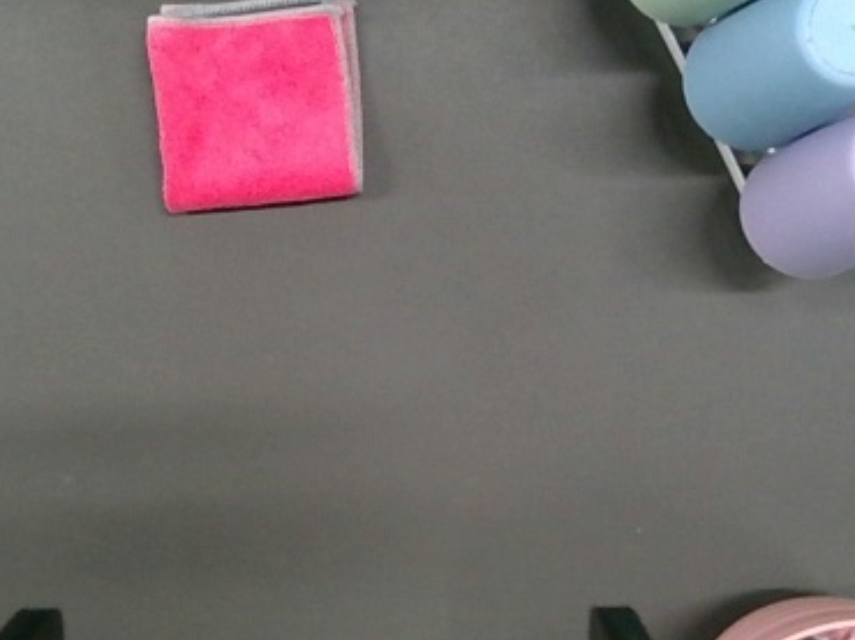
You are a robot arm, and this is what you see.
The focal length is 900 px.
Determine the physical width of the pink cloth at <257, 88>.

120 millimeters or so.

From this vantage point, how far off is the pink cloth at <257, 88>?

Estimated at 535 millimeters.

